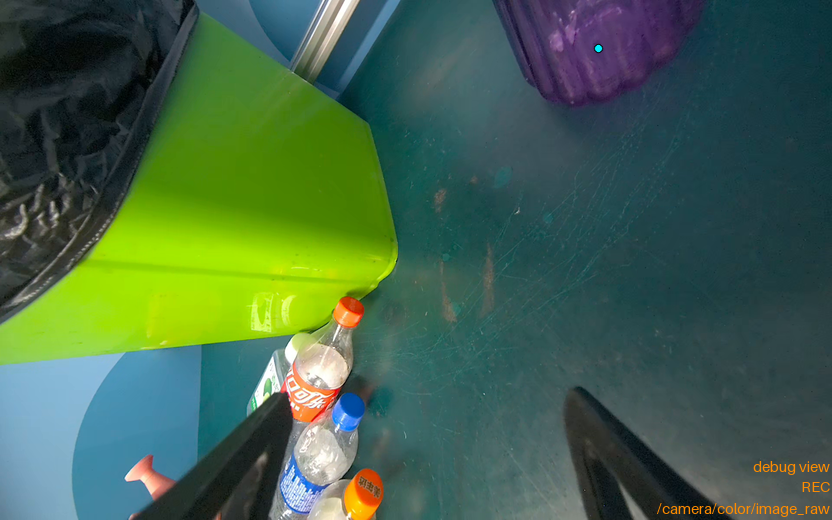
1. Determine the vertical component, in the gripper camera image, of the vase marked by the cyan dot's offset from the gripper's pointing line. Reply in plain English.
The vase marked by the cyan dot is 10.2 cm up.
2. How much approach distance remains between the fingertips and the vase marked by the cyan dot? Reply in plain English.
12.5 cm.
